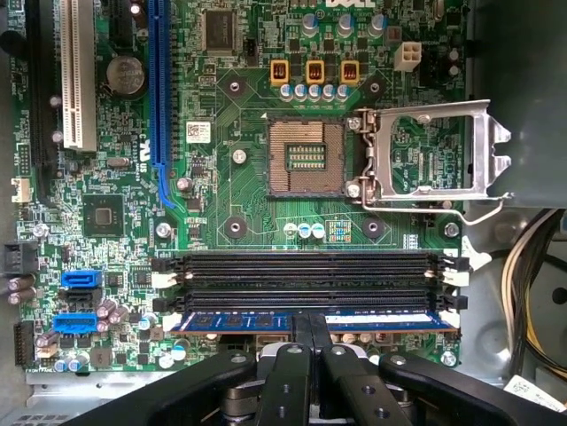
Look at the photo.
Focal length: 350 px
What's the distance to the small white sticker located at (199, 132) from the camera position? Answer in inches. 7.4in.
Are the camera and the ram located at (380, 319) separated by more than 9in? No.
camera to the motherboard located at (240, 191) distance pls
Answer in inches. 7.5in.
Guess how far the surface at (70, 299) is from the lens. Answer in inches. 7.4in.
